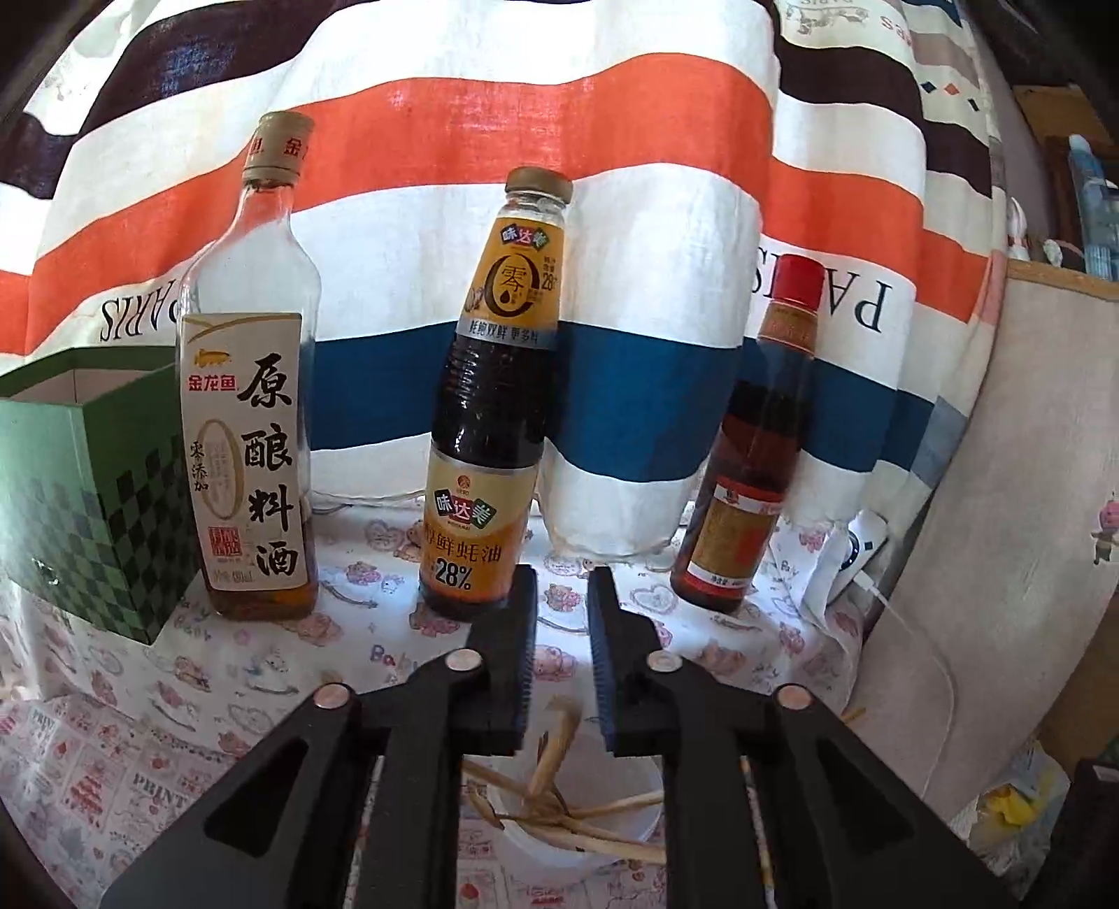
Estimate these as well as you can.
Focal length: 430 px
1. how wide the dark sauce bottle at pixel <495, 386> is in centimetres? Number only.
5.5
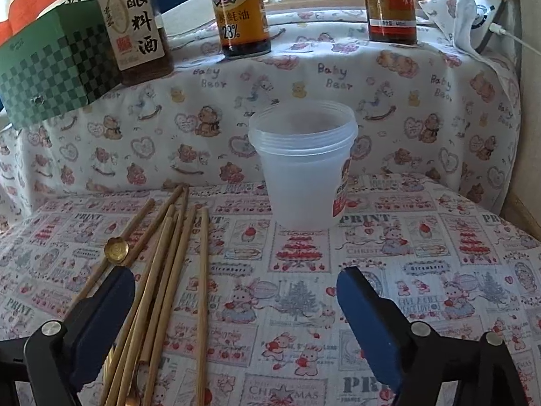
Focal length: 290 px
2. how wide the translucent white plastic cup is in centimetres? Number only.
7.7
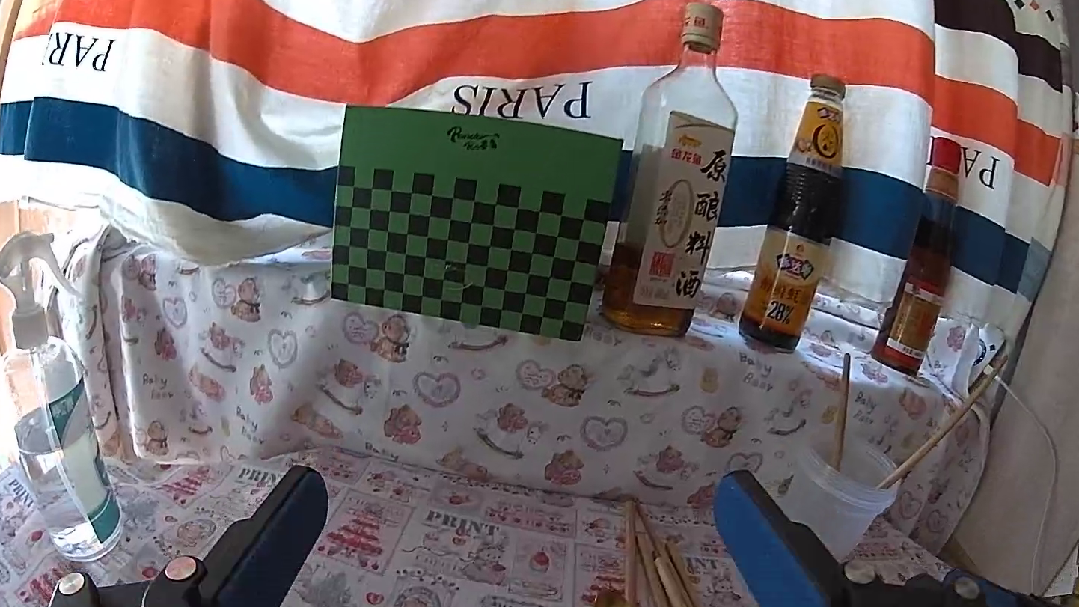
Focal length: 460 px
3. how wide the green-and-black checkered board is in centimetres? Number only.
9.1
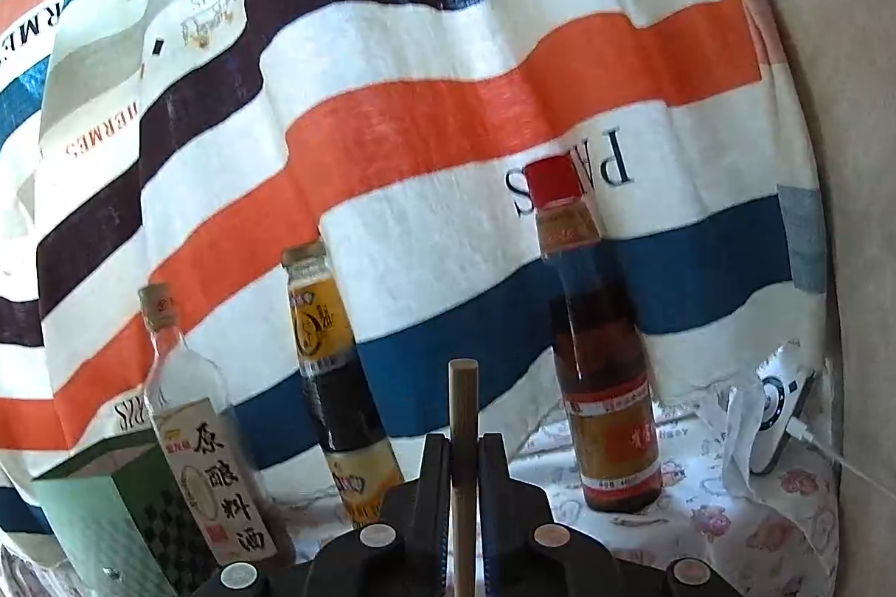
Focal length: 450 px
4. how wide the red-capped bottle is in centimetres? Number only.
5.7
